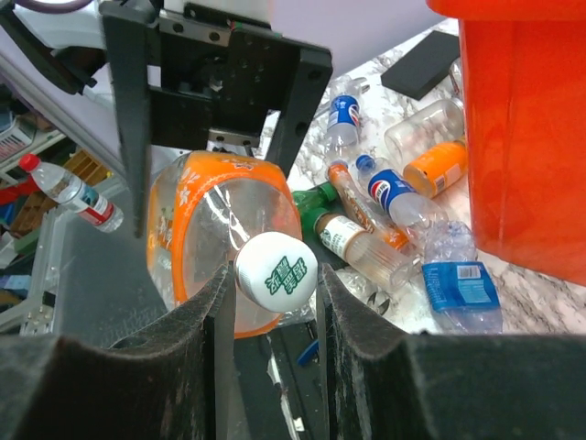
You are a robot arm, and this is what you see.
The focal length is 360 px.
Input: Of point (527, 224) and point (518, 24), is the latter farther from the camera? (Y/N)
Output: N
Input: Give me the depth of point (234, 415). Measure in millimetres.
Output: 65
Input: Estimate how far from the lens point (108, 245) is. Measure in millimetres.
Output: 809
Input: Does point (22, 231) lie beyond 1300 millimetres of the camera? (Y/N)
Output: Y
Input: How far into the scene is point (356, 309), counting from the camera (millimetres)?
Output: 92
